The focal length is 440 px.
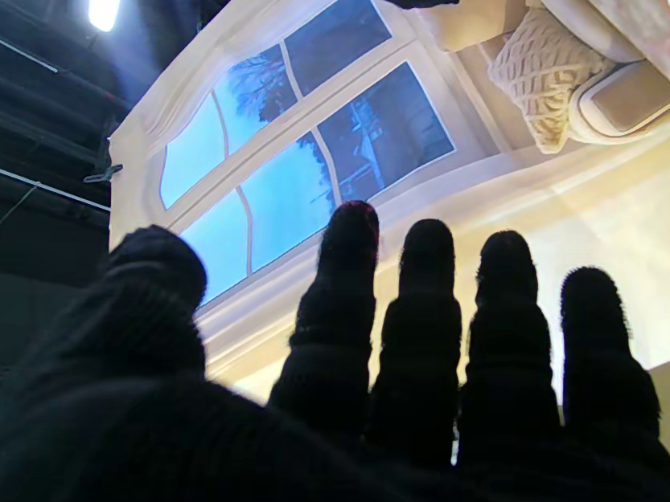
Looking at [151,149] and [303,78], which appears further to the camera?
[151,149]

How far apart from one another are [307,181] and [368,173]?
0.125 m

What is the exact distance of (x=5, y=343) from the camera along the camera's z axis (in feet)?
6.855

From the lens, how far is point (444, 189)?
646 mm

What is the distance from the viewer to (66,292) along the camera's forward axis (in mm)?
2500

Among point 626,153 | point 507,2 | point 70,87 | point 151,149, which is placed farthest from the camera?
point 70,87

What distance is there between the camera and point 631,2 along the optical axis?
48.1 centimetres

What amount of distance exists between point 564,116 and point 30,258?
275.9 centimetres

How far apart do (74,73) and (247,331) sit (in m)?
2.971

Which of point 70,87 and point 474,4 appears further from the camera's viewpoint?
point 70,87

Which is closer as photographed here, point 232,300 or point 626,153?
point 626,153

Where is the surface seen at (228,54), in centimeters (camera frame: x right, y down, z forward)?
(-24.1, -45.7, 104.6)

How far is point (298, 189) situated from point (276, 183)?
2.23 inches

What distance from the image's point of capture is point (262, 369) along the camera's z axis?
751 millimetres

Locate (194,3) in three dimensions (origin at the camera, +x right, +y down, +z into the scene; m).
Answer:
(-1.156, -2.061, 3.777)

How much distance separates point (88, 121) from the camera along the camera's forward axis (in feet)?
10.156

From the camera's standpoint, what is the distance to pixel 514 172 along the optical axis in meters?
0.608

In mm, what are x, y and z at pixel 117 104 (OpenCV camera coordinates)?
(-1497, -1028, 3243)

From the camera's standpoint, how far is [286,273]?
30.06 inches

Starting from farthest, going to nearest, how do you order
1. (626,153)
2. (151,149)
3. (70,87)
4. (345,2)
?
(70,87), (151,149), (345,2), (626,153)

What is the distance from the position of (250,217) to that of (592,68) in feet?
2.074

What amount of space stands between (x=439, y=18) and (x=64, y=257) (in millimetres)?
2670

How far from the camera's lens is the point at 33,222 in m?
2.743
